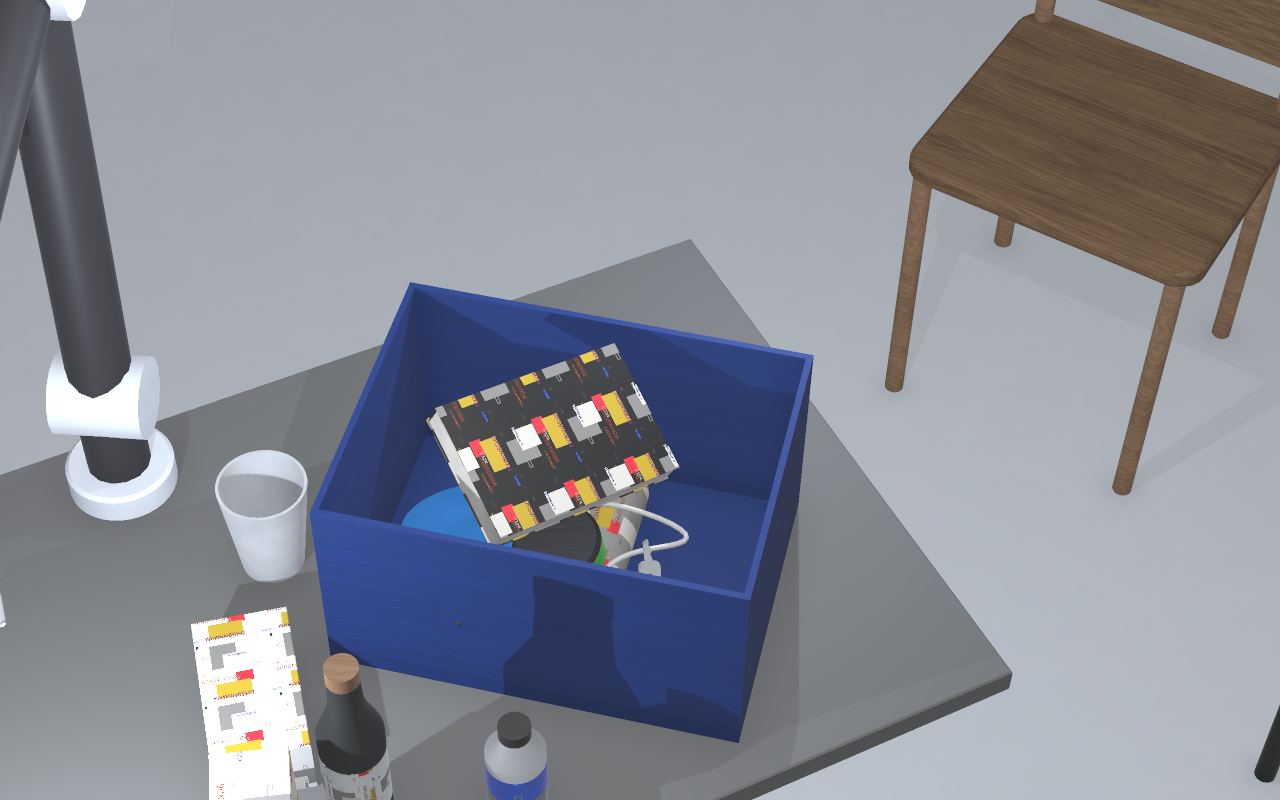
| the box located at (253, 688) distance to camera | 208 cm |
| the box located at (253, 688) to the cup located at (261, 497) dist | 24 cm |
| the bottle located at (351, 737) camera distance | 194 cm |
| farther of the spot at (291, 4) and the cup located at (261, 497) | The spot at (291, 4) |
